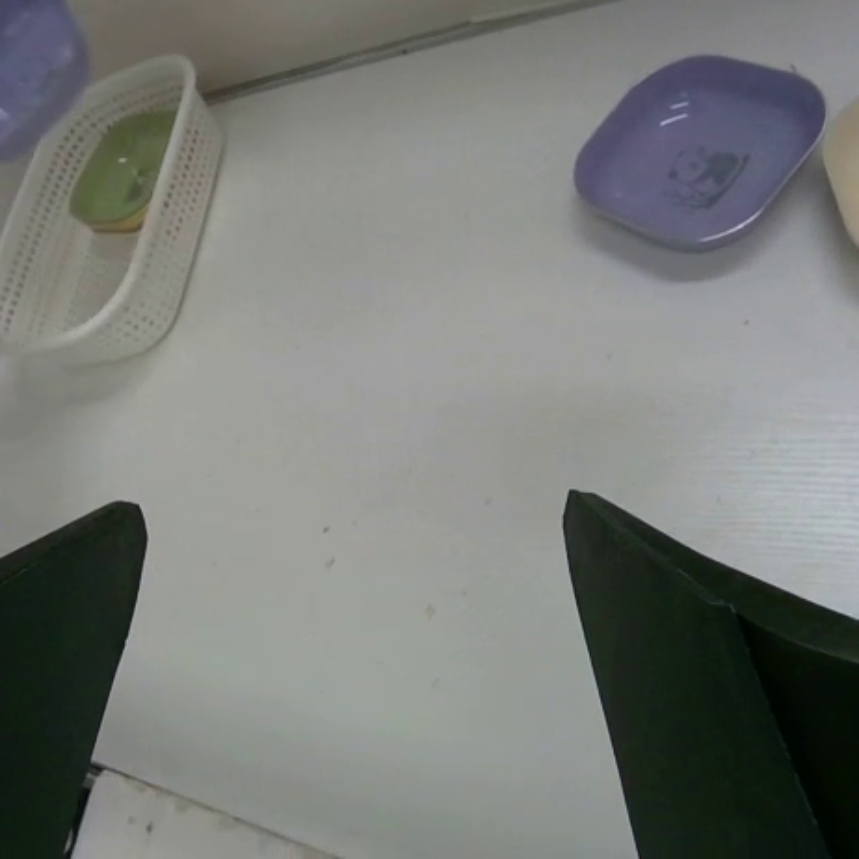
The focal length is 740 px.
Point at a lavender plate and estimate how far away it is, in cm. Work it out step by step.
Position in the image: (701, 147)
Endpoints: (631, 232), (765, 65)
Apparent span = sqrt((765 - 631)^2 + (232 - 65)^2) = 214 px
True span ≈ 14.6 cm
Distance from the camera = focal length * true span / apparent span = 740 * 14.6 / 214 = 50.5 cm
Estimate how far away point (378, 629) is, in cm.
50.2
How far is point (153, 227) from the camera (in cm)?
67.8
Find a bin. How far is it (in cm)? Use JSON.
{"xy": [97, 227], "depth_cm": 80.2}
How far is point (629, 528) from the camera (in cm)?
11.8
